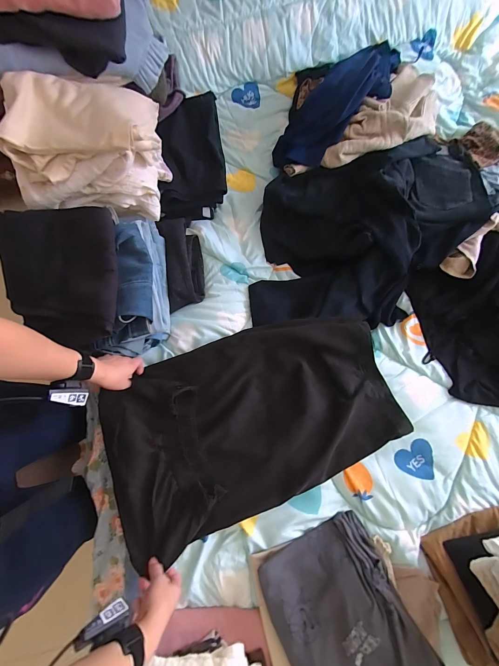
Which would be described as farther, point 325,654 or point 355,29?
point 355,29

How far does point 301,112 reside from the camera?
751 mm

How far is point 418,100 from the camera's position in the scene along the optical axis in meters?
0.703

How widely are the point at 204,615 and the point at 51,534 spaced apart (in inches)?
13.54

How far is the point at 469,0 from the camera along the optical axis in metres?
0.765

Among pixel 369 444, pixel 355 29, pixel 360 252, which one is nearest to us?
pixel 369 444

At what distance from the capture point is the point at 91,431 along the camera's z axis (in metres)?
0.696

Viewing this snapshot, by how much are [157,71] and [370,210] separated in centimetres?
56.2

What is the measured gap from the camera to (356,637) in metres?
0.518

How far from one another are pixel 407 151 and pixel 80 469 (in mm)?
1114

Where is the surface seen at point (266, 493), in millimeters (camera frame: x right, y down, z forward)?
(36, 338, 612)

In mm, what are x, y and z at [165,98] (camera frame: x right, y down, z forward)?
(-207, -576, 712)

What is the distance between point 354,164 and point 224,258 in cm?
40.1

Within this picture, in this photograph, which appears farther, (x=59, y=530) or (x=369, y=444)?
(x=369, y=444)

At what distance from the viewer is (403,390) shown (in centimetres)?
69.6

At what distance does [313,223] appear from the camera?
28.88 inches

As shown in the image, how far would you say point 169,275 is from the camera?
2.426 feet

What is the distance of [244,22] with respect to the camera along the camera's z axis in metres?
0.728

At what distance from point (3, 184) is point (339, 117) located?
1378 millimetres

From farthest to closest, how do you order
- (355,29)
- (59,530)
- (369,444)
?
1. (355,29)
2. (369,444)
3. (59,530)

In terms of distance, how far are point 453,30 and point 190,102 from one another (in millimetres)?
755

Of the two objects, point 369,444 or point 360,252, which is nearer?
point 369,444

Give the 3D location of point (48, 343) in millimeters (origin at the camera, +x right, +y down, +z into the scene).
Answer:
(-289, 15, 418)
